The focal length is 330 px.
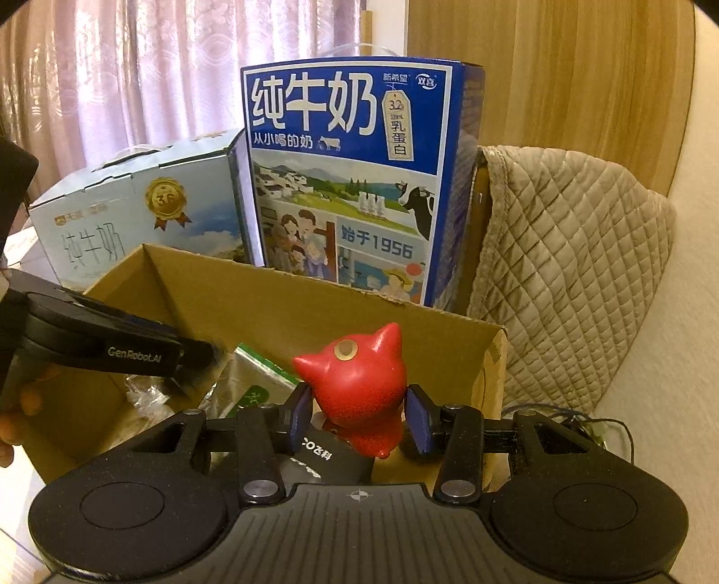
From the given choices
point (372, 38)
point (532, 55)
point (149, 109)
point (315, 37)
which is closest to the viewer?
point (532, 55)

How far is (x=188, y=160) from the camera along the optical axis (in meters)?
0.265

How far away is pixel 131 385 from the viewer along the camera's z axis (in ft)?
0.841

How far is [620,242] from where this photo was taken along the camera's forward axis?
0.393 m

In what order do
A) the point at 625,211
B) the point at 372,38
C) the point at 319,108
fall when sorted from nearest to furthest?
the point at 319,108, the point at 625,211, the point at 372,38

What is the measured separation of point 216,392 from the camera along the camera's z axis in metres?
0.258

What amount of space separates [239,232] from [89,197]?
0.177m

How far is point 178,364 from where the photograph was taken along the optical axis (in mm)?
151

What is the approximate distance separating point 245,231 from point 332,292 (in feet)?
0.516

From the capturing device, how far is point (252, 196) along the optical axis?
359 millimetres

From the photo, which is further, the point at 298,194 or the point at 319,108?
the point at 298,194

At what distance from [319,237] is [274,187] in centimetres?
7.3

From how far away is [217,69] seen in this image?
36.63 inches

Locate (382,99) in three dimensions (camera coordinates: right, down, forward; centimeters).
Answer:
(1.7, -14.9, 22.9)

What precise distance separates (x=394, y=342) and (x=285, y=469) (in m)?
0.136

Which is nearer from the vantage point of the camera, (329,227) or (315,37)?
(329,227)

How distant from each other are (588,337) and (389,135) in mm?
483

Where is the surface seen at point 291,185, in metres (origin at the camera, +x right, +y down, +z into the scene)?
(-0.068, -0.107, 0.324)

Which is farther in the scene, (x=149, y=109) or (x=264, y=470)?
(x=149, y=109)

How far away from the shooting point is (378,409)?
0.125 metres

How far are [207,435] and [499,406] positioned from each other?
5.28 inches

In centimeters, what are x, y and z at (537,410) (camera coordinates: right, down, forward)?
(36.9, 23.9, 59.4)

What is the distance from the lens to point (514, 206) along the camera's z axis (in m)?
0.354
